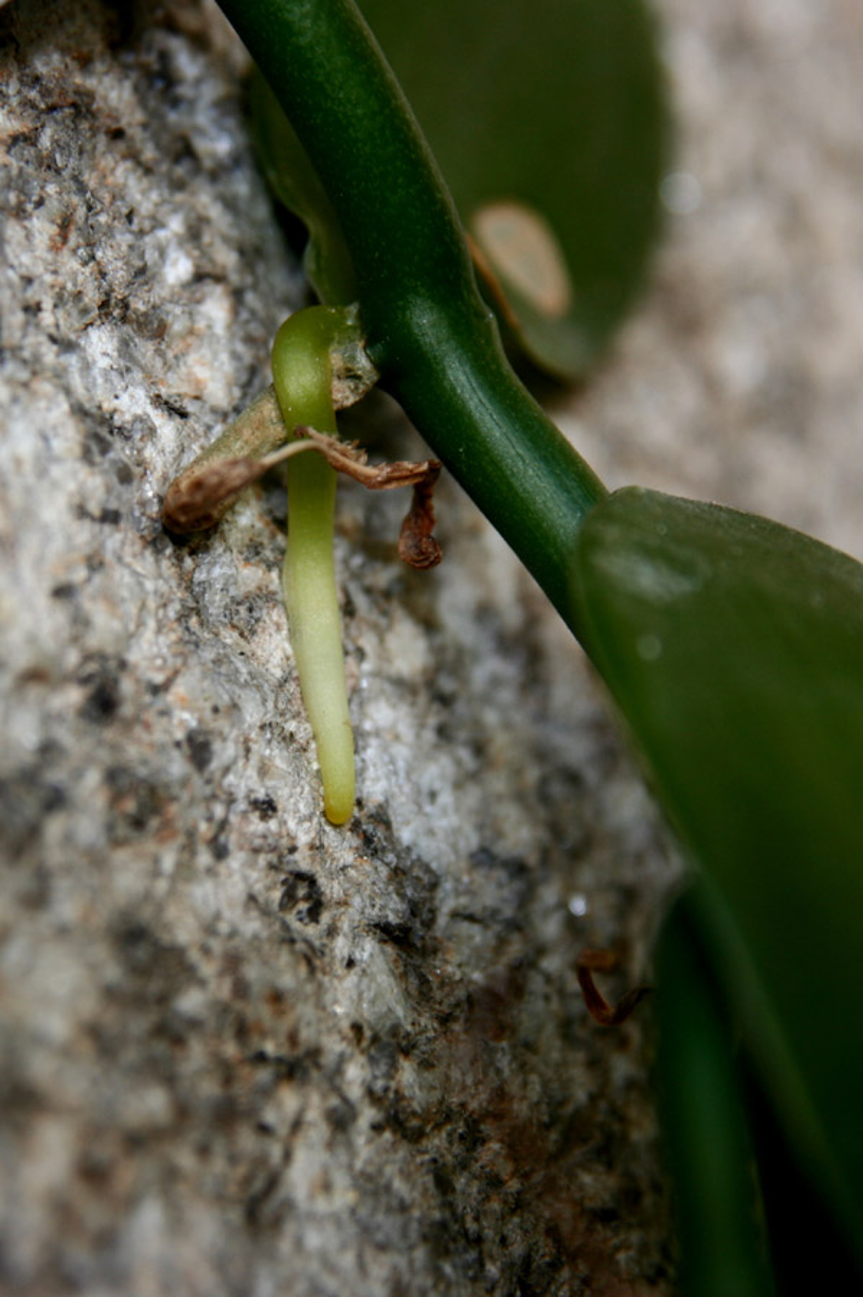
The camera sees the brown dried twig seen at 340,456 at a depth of 11.8 cm.
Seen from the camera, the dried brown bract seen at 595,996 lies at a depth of 12.5 cm.
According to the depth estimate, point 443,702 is 13.8 cm from the camera.
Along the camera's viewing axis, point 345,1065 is 11.3 cm out.
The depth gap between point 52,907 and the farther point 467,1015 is 2.4 cm.
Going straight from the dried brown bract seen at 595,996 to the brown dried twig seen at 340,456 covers 4.5 cm.
